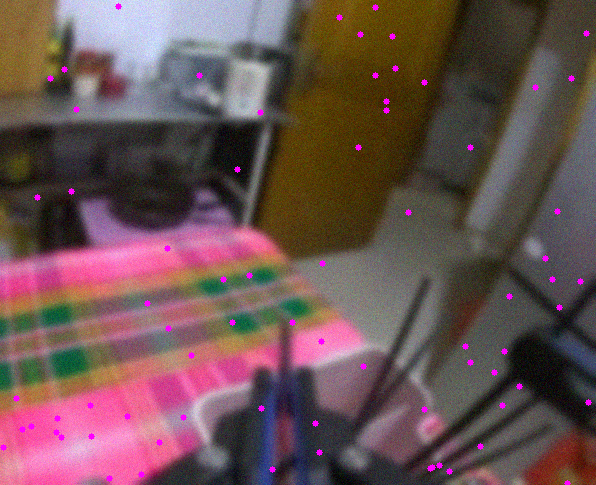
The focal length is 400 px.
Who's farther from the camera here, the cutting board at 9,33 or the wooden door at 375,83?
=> the wooden door
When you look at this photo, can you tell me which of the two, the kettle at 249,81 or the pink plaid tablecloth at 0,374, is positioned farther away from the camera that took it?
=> the kettle
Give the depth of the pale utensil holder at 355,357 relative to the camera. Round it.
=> ~0.3 metres
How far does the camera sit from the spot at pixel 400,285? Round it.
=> ~2.0 metres
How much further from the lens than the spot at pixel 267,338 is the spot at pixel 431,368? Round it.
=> ~1.1 metres
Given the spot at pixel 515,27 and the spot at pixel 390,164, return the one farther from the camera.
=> the spot at pixel 515,27
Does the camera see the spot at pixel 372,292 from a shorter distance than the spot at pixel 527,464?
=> no
